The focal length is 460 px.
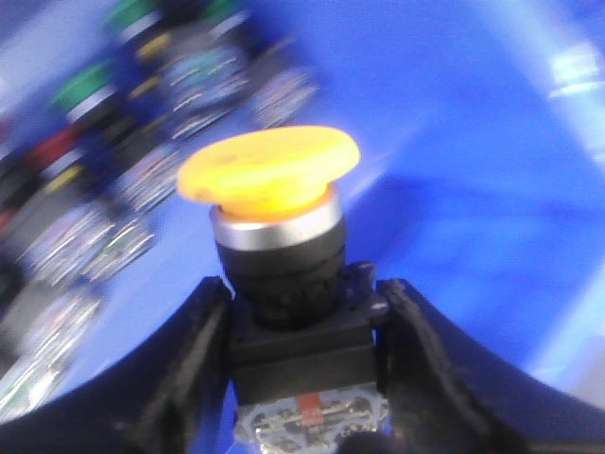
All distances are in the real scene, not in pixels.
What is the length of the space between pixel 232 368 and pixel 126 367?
31mm

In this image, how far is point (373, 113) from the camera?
25.2 cm

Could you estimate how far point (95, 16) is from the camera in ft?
0.821

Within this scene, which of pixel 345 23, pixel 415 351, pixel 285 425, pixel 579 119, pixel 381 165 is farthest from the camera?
pixel 381 165

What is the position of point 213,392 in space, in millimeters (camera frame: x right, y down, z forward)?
(-17, 36, 91)

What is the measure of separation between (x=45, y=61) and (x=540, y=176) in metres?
0.246

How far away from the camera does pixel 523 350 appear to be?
179mm

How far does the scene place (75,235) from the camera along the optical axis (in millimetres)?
228

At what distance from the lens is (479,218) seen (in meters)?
0.255

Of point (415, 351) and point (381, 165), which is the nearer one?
point (415, 351)

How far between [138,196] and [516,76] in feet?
0.610

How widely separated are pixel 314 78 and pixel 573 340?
0.594ft

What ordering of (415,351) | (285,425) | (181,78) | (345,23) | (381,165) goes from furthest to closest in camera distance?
(381,165)
(181,78)
(345,23)
(285,425)
(415,351)

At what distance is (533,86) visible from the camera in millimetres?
165

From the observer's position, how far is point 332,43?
0.230 m

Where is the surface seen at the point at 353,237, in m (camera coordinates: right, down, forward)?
(0.033, 0.019, 0.304)

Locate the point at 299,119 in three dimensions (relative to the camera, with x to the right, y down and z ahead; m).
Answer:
(-0.002, -0.051, 0.270)

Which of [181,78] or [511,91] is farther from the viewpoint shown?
[181,78]

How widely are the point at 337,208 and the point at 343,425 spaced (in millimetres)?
50

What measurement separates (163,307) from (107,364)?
0.138ft

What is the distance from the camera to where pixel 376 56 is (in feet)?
0.698

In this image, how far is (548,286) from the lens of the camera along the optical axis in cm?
19.0

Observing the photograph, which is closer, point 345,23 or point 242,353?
point 242,353
